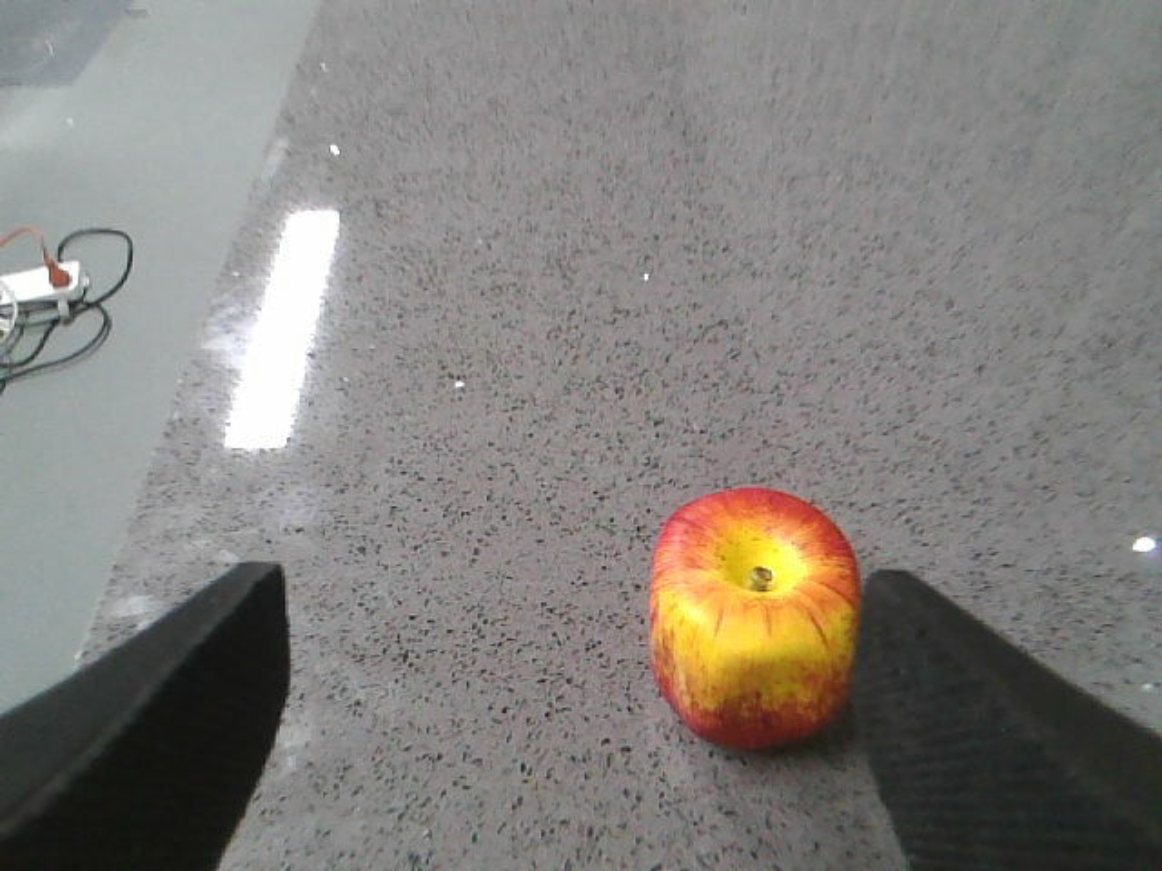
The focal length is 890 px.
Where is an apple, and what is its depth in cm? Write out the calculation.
Position in the image: (756, 572)
Edges: (755, 487), (755, 748)
Apparent size = 748 − 487 = 261 px
Physical size ≈ 7.9 cm
Distance from the camera = focal length × physical size ÷ apparent size = 890 × 7.9 ÷ 261 = 26.9 cm
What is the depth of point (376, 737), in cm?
30.1
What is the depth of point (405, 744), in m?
0.299
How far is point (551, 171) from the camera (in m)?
0.505
